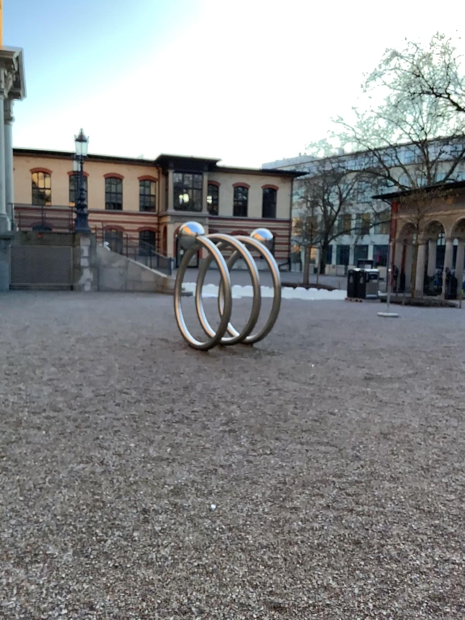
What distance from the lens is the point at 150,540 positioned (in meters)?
2.88

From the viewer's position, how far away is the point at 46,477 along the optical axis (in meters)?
3.63

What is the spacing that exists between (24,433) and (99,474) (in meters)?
1.13

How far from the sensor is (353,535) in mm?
3016

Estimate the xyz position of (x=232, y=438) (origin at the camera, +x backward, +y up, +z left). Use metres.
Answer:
(-4.54, -1.18, -0.01)

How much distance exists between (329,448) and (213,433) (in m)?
1.02

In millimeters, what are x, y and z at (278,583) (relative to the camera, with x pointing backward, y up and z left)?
(-2561, -1387, -232)

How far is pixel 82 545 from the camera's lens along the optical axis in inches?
111

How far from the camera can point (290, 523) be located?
312cm

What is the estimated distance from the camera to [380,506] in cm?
339

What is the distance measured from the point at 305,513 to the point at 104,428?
6.85ft

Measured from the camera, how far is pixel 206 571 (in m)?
2.63

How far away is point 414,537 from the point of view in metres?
3.02

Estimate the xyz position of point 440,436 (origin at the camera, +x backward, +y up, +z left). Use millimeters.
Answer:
(-4758, -1219, -1922)

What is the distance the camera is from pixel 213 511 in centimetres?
323
